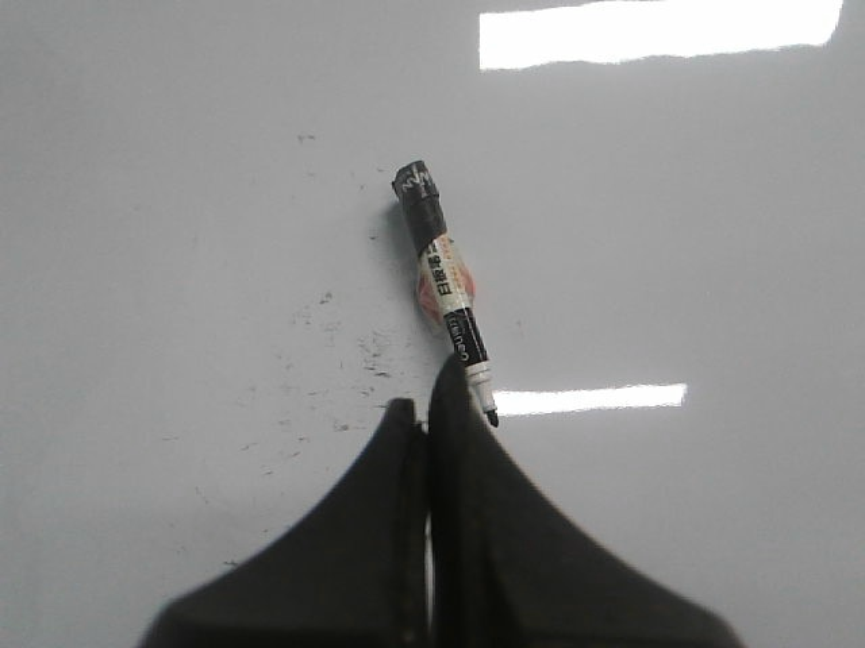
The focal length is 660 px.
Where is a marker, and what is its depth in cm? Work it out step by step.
Location: (446, 286)
Edge pixels: (420, 302), (474, 289)
Apparent size = sqrt((474 - 420)^2 + (302 - 289)^2) = 56 px
Physical size: about 2.8 cm
Depth = focal length * physical size / apparent size = 660 * 2.8 / 56 = 33.0 cm
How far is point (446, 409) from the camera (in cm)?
11.3
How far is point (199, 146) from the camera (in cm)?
36.6
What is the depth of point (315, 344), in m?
0.342
